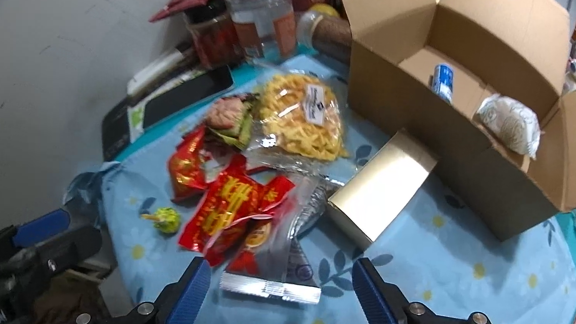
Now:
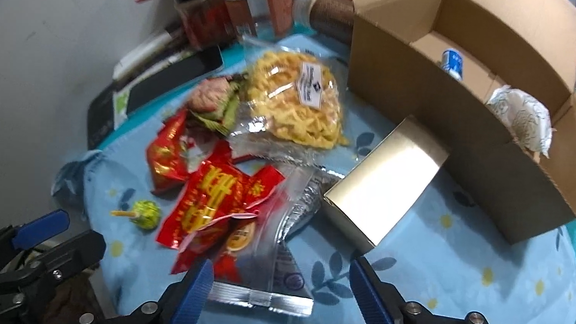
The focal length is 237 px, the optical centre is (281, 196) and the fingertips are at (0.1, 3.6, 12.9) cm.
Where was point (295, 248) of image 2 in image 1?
[304, 245]
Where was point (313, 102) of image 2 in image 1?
[317, 119]
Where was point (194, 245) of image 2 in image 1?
[217, 244]
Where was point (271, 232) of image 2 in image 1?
[285, 230]
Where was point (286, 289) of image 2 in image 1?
[297, 279]
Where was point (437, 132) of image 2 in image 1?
[426, 143]
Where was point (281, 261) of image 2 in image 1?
[293, 254]
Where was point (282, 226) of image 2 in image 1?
[294, 224]
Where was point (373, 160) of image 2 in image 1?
[369, 169]
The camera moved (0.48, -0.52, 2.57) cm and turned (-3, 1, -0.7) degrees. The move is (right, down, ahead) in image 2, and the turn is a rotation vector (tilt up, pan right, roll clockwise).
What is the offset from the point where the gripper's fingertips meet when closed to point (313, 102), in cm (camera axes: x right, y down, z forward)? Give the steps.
In image 1: (317, 119)
Lens distortion: small
With the camera's turn undone = (317, 119) rotated by (3, -1, 0.7) degrees = (314, 106)
Parallax in y = 106 − 102 = 4 px, too small to triangulate
Depth ≈ 16.5 cm
Right of the camera ≈ 2.4 cm
Down from the camera ≈ -7.0 cm
From the fingertips = (right, down, depth) − fingertips = (2.4, -7.0, 16.5) − (0.1, 3.6, 12.9) = (2.3, -10.6, 3.6) cm
Between the fingers? no
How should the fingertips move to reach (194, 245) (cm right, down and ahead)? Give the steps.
In image 1: (217, 244)
Lens distortion: too large to triangulate
Depth ≈ 13.0 cm
Right of the camera ≈ -5.1 cm
Down from the camera ≈ 2.8 cm
From the fingertips = (right, down, depth) − fingertips = (-5.1, 2.8, 13.0) − (0.1, 3.6, 12.9) = (-5.2, -0.8, 0.1) cm
Between the fingers? no
